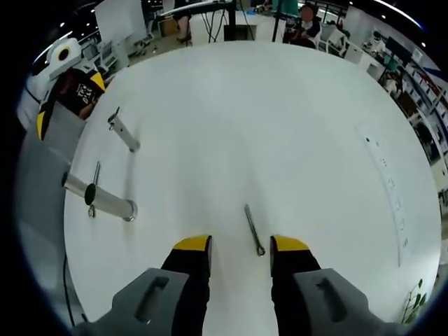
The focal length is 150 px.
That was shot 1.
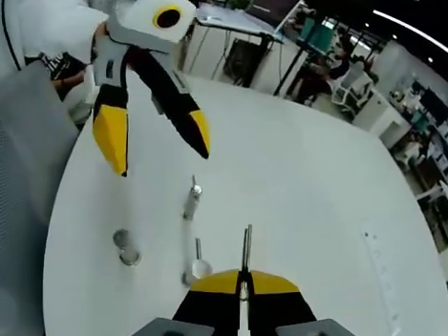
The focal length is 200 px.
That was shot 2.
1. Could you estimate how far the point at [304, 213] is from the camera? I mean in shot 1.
I'd estimate 13.8 cm.
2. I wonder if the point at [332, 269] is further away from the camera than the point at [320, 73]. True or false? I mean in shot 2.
false
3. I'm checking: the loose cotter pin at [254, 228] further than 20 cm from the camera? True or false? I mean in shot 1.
false
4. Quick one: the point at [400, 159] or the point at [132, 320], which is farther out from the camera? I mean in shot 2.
I'd go with the point at [400, 159].
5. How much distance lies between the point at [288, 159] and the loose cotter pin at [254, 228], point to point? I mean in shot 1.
Roughly 8.8 cm.
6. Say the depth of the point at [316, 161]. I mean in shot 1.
Roughly 16.4 cm from the viewpoint.
